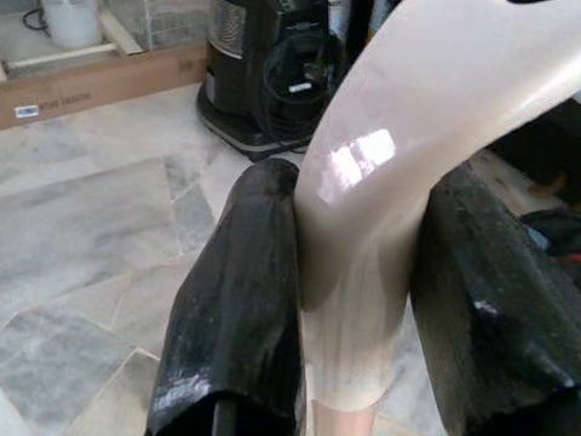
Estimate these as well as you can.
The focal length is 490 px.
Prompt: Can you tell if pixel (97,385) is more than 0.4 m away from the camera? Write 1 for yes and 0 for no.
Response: 1

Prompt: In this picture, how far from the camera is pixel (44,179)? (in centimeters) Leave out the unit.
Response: 108.8

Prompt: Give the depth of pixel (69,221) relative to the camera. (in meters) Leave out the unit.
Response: 1.017

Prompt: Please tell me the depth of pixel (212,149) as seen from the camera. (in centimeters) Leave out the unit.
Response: 120.9

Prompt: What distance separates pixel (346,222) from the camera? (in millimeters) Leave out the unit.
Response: 69

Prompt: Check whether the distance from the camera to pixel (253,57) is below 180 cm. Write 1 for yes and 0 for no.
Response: 1

